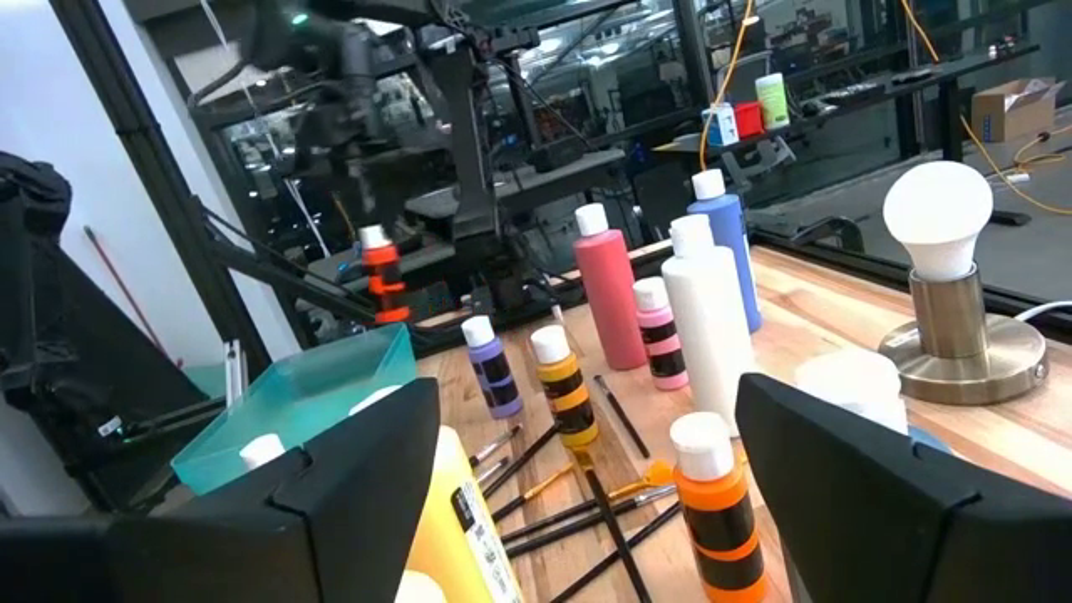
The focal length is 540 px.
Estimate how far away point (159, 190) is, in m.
0.63
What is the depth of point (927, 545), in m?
0.06
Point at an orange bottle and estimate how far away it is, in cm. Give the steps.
Position in the image: (709, 471)
Edges: (683, 516), (749, 502)
Size in pixels = √((749 − 683)² + (516 − 502)²) = 67 px
Actual size ≈ 3.1 cm
Distance from the camera = focal length × actual size ÷ size in pixels = 540 × 3.1 ÷ 67 = 25.0 cm
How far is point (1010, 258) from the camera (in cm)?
229.7
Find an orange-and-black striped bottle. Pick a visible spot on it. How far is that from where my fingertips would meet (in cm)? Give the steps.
Where the fingertips would meet: at (601, 395), depth ≈ 10.9 cm
Orange-and-black striped bottle: at (560, 376), depth ≈ 41.9 cm
Ahead = object depth − fingertip depth = 41.9 − 10.9 = 31.0 cm
Right of the fingertips ≈ -0.2 cm
Down from the fingertips ≈ 3.8 cm
Straight-line distance = √(ahead² + right² + down²) = √(31.0² + (-0.2)² + 3.8²) = 31.2 cm
